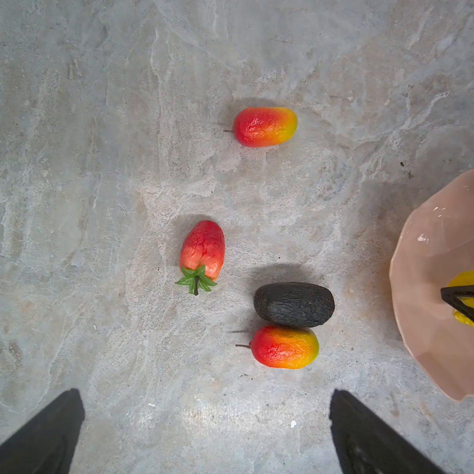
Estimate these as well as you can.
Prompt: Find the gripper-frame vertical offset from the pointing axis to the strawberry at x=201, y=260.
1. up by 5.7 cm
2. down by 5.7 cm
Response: 2. down by 5.7 cm

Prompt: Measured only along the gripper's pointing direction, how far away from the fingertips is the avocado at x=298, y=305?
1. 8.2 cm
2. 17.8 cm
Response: 2. 17.8 cm

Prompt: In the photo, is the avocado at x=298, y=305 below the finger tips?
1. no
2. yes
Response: 1. no

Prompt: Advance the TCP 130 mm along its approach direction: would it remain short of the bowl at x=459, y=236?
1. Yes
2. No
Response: 1. Yes

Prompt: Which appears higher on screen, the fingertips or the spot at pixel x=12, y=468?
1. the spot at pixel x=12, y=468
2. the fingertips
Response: 2. the fingertips

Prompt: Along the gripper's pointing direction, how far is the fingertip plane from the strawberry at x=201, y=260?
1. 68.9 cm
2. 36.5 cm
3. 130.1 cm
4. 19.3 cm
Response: 4. 19.3 cm

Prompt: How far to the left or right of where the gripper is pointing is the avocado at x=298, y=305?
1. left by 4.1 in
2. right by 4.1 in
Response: 2. right by 4.1 in

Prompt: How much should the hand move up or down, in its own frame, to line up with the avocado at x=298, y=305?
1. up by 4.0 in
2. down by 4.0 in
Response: 2. down by 4.0 in

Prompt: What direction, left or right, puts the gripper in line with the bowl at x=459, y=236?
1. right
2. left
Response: 1. right

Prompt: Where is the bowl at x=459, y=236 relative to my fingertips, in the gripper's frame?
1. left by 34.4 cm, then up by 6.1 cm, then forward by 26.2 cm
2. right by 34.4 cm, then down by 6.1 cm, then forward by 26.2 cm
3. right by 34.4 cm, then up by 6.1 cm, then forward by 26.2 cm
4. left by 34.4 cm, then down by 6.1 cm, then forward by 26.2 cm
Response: 2. right by 34.4 cm, then down by 6.1 cm, then forward by 26.2 cm

